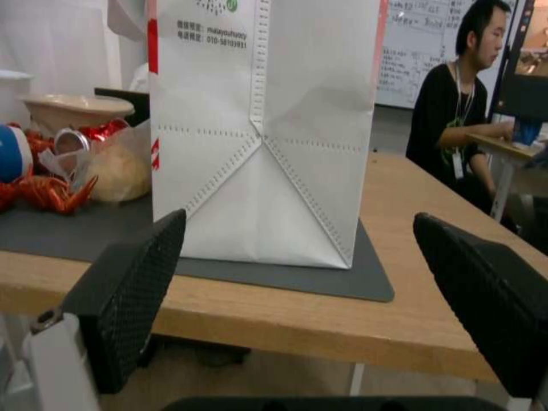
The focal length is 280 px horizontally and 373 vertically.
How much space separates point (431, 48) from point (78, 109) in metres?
2.625

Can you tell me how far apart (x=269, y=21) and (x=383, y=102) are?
249.6cm

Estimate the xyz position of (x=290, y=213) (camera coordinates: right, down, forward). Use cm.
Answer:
(1.3, 0.5, 25.7)

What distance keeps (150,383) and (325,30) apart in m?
1.111

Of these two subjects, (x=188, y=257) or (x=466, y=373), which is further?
(x=188, y=257)

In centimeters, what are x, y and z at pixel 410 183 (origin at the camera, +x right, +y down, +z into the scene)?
(25.7, -3.3, 53.2)

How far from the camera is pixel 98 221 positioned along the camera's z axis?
1.000 ft

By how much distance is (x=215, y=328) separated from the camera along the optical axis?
205 millimetres

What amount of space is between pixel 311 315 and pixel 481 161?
186.5cm

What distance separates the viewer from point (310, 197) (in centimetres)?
25.3

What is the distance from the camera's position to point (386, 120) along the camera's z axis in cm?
276.0

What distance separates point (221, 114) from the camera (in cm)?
23.6

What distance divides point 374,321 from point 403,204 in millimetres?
257

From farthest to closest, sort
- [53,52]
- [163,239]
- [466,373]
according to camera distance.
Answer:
1. [53,52]
2. [466,373]
3. [163,239]

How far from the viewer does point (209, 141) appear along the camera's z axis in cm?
24.0

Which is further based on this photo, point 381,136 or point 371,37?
point 381,136

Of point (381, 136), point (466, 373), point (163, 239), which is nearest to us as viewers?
point (163, 239)

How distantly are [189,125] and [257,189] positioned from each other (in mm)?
72

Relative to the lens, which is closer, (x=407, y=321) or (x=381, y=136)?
(x=407, y=321)

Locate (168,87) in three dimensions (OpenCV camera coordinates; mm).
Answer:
(-90, -74, 227)

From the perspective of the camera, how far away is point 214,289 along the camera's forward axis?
22.7cm

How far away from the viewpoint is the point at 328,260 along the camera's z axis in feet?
0.867

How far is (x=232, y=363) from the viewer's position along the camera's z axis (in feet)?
3.691
